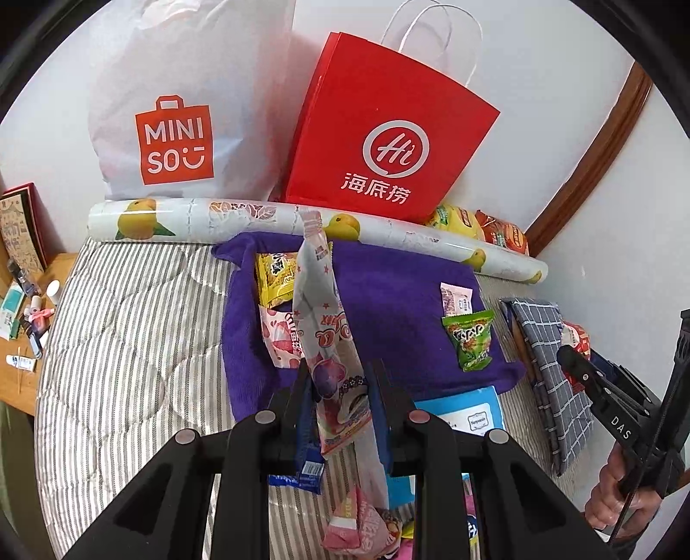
Query: Find the depth of the small pink sachet at pixel (456, 299). (Unit: inches) Return JSON.
Result: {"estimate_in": 14.3}
Query: Give me the direct distance from the small pink sachet at pixel (456, 299) to the green snack packet at pixel (469, 338). (Unit: inches) Return JSON.
Result: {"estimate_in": 3.1}
Query: Length of the straight line joining the yellow packet at pixel (273, 278) and the pink-white packet at pixel (280, 338)? (Unit: inches) Return JSON.
Result: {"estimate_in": 2.5}
Query: Tell me the distance from the viewpoint to the striped bed at pixel (129, 344). (Unit: inches) Return JSON.
Result: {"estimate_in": 7.9}
Query: What is the depth value of the purple towel at pixel (388, 280)? (Unit: inches) Return JSON.
Result: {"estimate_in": 14.2}
Query: Please give distance of the purple towel at pixel (388, 280) from the striped bed at pixel (129, 344). (Unit: inches) Return JSON.
Result: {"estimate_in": 13.0}
Query: does the yellow packet at pixel (273, 278) sit further than 7in away from the lens
Return JSON.
Result: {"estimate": true}
Query: How far away from the viewer does the pink-white packet at pixel (280, 338) sit? (Unit: inches) Return JSON.
Result: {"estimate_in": 9.5}
